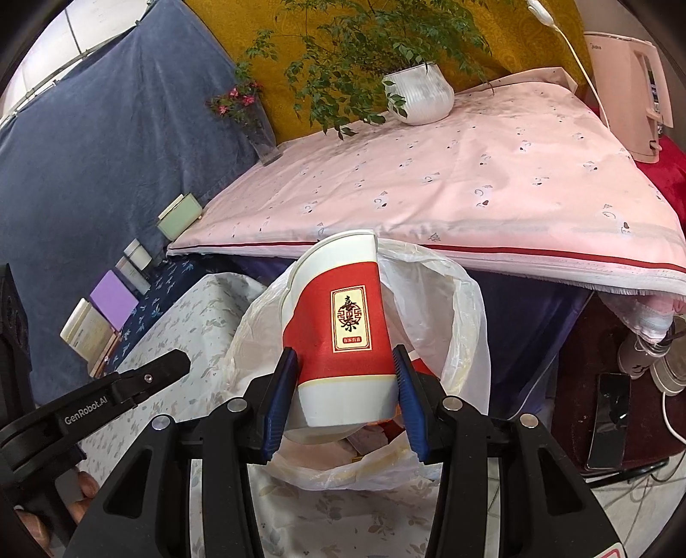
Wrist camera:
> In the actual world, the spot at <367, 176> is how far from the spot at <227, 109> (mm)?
Close to 848 mm.
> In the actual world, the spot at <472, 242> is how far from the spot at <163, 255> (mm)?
Close to 1195 mm.
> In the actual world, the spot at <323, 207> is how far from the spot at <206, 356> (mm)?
Close to 260 mm.
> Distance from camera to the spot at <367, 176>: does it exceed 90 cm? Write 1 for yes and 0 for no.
0
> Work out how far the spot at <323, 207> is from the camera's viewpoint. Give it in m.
Around 0.363 m.
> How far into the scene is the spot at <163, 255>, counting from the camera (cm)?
Maybe 97.3 cm.
